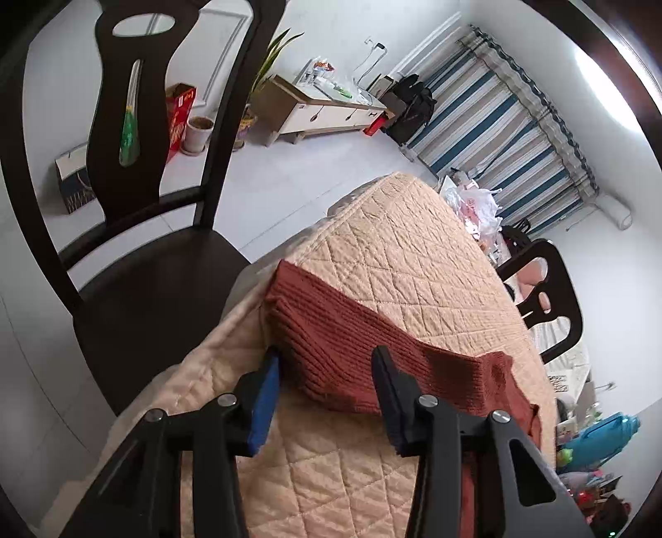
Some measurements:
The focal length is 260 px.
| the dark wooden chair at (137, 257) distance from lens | 35.2 cm |
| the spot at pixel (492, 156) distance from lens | 286.5 cm |
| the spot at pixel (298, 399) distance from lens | 11.1 cm |
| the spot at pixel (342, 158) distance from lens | 190.7 cm |
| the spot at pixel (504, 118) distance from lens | 240.7 cm |
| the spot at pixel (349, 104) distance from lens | 154.3 cm |
